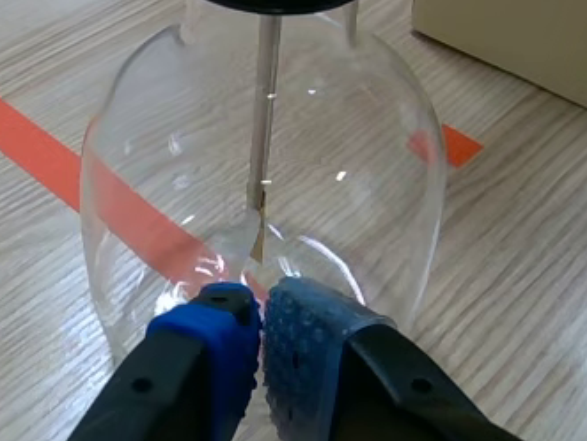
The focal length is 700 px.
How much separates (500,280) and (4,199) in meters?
0.178

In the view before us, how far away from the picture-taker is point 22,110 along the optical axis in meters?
0.289

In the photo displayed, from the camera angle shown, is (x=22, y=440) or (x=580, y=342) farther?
(x=580, y=342)

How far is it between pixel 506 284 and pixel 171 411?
16.8cm

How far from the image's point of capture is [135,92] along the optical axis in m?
0.151

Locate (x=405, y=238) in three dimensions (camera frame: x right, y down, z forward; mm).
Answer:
(26, 4, 170)

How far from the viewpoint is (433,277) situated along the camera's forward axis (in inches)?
9.38

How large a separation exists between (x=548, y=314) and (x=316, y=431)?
0.430 feet

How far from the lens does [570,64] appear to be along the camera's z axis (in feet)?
0.995

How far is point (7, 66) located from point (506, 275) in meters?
0.230

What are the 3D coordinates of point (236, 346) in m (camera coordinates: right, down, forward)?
(-0.010, 0.022, 0.123)

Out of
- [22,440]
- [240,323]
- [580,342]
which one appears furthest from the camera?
[580,342]

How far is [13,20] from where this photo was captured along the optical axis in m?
0.339

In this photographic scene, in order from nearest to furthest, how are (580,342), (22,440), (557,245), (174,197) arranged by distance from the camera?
(174,197) → (22,440) → (580,342) → (557,245)

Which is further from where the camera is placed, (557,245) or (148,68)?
(557,245)

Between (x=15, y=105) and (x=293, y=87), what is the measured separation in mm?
192

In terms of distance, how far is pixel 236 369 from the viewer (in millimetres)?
124

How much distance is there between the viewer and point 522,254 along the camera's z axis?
248 millimetres

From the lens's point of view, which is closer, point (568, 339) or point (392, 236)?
point (392, 236)

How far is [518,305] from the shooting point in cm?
23.2

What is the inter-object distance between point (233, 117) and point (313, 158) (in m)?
0.019

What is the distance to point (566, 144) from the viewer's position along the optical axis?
0.291 m

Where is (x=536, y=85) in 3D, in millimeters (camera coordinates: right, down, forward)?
(103, -57, 318)
